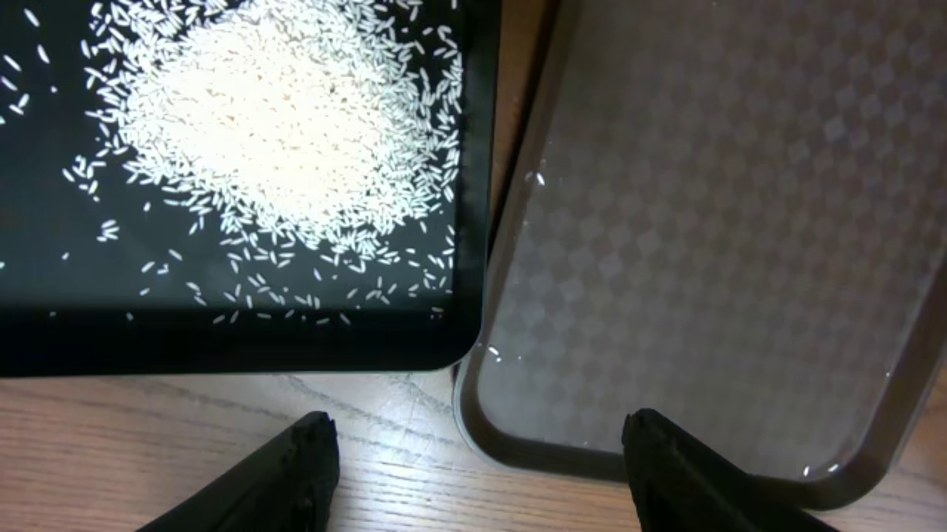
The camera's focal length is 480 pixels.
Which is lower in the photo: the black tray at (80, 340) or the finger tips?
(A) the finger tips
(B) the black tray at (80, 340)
(A)
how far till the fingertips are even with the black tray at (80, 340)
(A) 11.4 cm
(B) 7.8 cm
(A)
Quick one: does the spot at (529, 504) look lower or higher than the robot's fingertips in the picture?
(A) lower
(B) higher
(A)
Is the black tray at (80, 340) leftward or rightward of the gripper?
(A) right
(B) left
(B)
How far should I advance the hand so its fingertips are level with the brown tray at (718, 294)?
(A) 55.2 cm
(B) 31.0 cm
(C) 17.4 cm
(C)
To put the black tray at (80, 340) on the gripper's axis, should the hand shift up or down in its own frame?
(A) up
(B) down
(B)
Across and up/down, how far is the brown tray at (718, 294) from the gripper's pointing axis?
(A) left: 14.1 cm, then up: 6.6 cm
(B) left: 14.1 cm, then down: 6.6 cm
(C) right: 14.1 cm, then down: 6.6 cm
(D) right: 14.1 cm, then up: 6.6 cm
(C)
